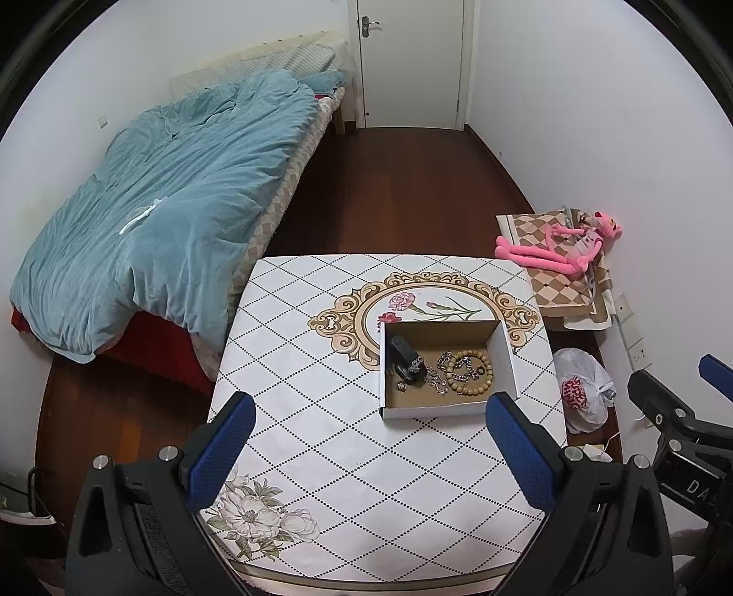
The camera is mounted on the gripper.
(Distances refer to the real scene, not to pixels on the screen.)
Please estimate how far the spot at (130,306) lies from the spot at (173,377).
I get 0.297 m.

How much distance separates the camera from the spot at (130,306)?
Approximately 0.390 m.

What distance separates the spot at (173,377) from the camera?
The camera is 0.610 m from the spot at (173,377).

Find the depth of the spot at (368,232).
Roughly 1.267 m.

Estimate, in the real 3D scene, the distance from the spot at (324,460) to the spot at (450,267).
Just about 0.408 m.

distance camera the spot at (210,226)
0.445 m, roughly.

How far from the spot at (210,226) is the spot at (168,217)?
My estimate is 0.096 m.

